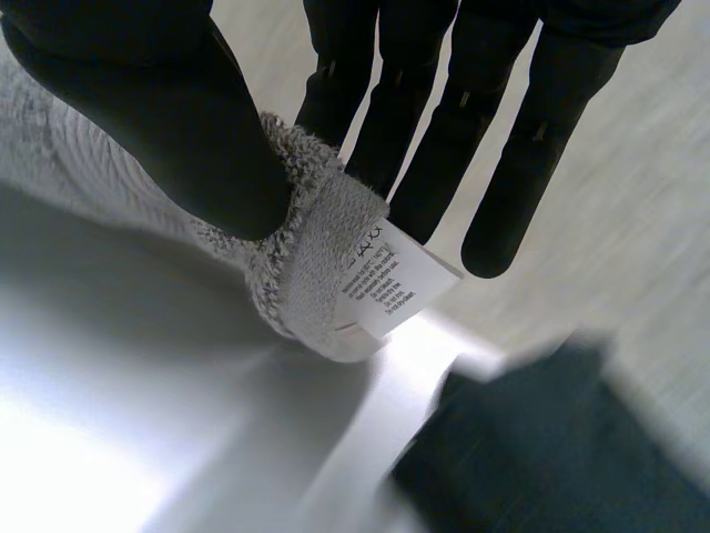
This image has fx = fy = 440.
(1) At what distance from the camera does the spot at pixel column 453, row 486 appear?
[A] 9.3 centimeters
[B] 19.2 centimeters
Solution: [B] 19.2 centimeters
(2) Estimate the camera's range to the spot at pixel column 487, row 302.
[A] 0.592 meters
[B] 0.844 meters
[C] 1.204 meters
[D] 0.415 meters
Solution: [A] 0.592 meters
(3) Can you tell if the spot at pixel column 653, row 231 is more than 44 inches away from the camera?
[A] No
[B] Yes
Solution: [A] No
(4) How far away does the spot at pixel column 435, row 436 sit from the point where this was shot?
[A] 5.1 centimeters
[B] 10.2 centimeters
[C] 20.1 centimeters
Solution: [C] 20.1 centimeters
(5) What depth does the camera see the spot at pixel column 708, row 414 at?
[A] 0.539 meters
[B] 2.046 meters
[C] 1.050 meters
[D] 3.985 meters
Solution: [A] 0.539 meters
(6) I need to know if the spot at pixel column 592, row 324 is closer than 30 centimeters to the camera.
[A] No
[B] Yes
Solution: [A] No
